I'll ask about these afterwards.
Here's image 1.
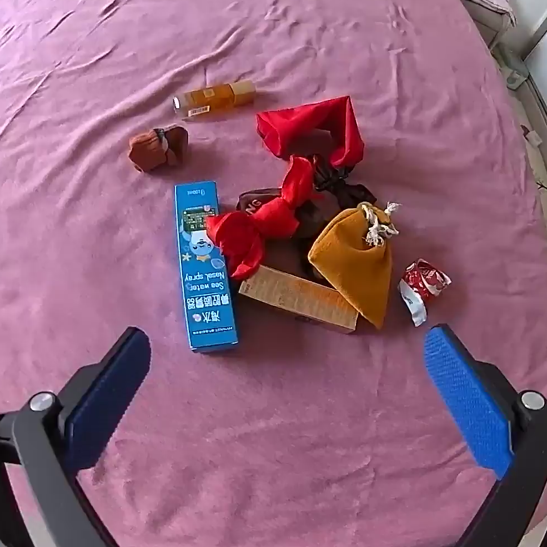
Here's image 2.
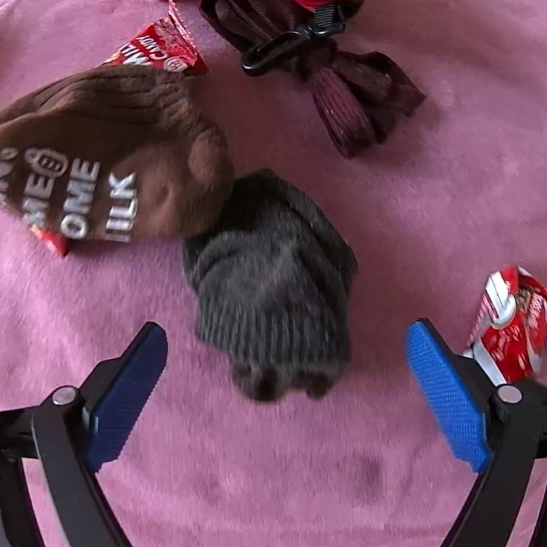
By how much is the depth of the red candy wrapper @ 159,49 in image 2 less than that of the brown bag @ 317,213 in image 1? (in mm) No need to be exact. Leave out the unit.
280

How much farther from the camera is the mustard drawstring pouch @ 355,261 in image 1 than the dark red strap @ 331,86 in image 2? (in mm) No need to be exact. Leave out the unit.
206

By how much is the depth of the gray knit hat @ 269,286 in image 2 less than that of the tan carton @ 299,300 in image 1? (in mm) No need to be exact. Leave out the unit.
244

